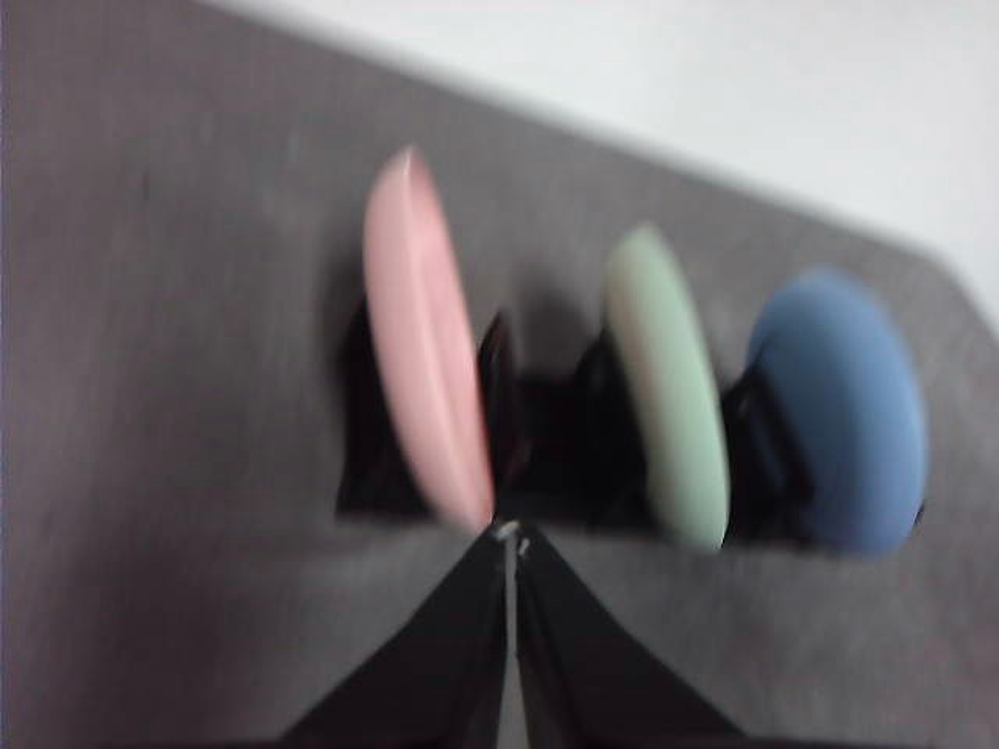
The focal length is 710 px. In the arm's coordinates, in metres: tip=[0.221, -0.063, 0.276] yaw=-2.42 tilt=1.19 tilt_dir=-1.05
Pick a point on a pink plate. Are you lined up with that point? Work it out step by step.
Pink plate: at (422, 328)
Where the gripper would land, going straight down: below the picture
Gap right in the picture: about 0.000 m
Gap up in the picture: about 0.140 m
Picture right, in the arm's axes = (cos(yaw), sin(yaw)) = (cos(-2.42), sin(-2.42)) = (-0.751, -0.661)
Picture up, in the arm's axes = (-sin(yaw), cos(yaw)) = (0.661, -0.751)
Move = gap right * picture right + gap up * picture up = 0.000 * (-0.751, -0.661) + 0.140 * (0.661, -0.751) = (0.093, -0.105) m
Goal = tip + move = (0.221, -0.063) + (0.093, -0.105) = (0.314, -0.168) m
Distance to move = sqrt(0.093^2 + (-0.105)^2) = 0.140 m
Lined up (within 0.02 m)? 0.140 >= 0.02, so no
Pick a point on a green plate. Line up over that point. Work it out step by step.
Green plate: at (650, 311)
Where the gripper would land, going straight down: below the picture
Gap right in the picture: about 0.116 m
Gap up in the picture: about 0.210 m
Picture right, in the arm's axes = (cos(yaw), sin(yaw)) = (cos(-2.42), sin(-2.42)) = (-0.751, -0.661)
Picture up, in the arm's axes = (-sin(yaw), cos(yaw)) = (0.661, -0.751)
Move = gap right * picture right + gap up * picture up = 0.116 * (-0.751, -0.661) + 0.210 * (0.661, -0.751) = (0.052, -0.234) m
Goal = tip + move = (0.221, -0.063) + (0.052, -0.234) = (0.273, -0.297) m
Distance to move = sqrt(0.052^2 + (-0.234)^2) = 0.240 m
Lined up to begin with (within 0.02 m)? 0.240 >= 0.02, so no
